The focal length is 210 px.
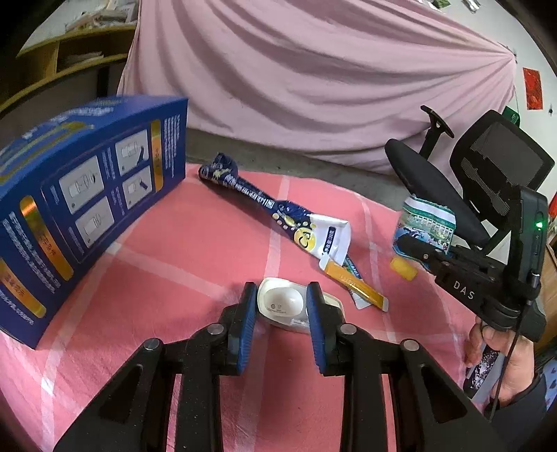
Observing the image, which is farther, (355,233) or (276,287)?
(355,233)

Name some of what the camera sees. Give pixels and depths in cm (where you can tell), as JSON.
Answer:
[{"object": "white plastic cup", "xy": [284, 303], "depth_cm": 11.8}, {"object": "long dark blue wrapper", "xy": [265, 205], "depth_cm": 16.4}, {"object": "orange sachet", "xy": [352, 282], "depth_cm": 15.9}, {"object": "large blue carton", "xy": [73, 209]}]

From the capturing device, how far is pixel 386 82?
2.085 feet

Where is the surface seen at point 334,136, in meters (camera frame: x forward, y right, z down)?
(0.830, 0.237, -0.427)

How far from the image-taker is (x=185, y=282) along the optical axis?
115mm

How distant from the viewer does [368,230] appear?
22.7 cm

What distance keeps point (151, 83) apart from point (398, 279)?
1.031 meters

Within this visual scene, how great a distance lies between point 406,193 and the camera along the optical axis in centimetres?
107.4

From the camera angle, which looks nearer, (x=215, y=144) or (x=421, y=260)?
(x=421, y=260)

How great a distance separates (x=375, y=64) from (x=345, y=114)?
0.274 metres

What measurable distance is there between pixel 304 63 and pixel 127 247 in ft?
2.832

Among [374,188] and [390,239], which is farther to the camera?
[374,188]

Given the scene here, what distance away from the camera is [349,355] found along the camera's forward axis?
0.068 meters

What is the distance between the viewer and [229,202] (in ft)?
0.587

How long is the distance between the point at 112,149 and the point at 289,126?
0.853 metres

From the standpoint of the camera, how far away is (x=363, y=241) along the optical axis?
21.2 centimetres

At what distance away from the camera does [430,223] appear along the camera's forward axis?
16.9 centimetres

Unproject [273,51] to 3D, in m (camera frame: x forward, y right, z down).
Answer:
(0.587, -0.023, -0.695)
